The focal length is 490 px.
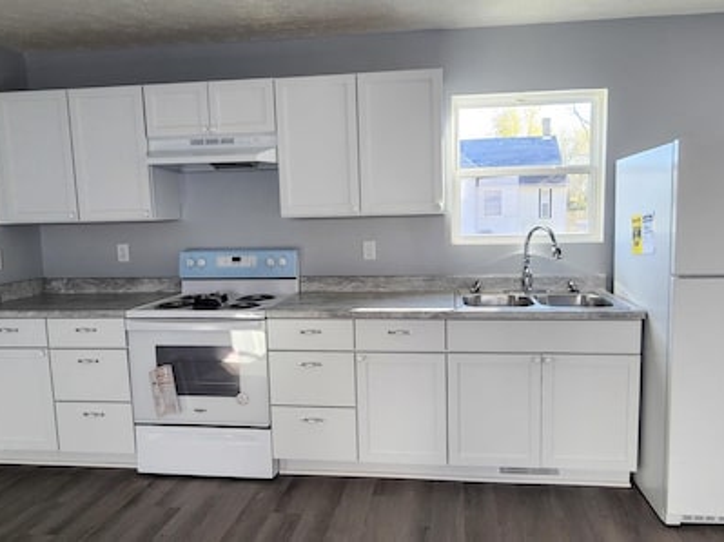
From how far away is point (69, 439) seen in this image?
2.77 m

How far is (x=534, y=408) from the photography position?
2310 mm

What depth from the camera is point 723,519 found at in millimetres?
1982

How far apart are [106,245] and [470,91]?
2.50 m

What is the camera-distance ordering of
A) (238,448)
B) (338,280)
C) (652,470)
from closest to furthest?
1. (652,470)
2. (238,448)
3. (338,280)

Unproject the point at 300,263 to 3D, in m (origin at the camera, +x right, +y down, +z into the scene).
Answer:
(-0.38, -0.05, 3.10)

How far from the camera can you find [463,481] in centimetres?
247

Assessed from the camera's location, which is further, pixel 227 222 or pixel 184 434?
pixel 227 222

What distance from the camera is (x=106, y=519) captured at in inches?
92.0

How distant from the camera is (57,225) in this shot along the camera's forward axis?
3.35 m

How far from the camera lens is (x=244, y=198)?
10.2ft

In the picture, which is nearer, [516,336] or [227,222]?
[516,336]

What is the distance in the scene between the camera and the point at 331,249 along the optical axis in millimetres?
3062

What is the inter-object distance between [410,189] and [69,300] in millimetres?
2137

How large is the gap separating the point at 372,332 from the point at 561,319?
0.90 metres

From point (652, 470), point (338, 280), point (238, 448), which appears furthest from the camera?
point (338, 280)

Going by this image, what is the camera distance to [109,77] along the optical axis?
3.15 meters

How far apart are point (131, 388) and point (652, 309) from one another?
2611mm

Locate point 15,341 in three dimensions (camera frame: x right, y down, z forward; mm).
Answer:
(-1843, 378, 2765)

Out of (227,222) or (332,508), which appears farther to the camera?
(227,222)

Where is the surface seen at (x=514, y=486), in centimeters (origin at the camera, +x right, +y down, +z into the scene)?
(77, 108, 240)

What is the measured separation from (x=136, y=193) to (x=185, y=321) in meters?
0.87

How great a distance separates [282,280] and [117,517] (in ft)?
4.75
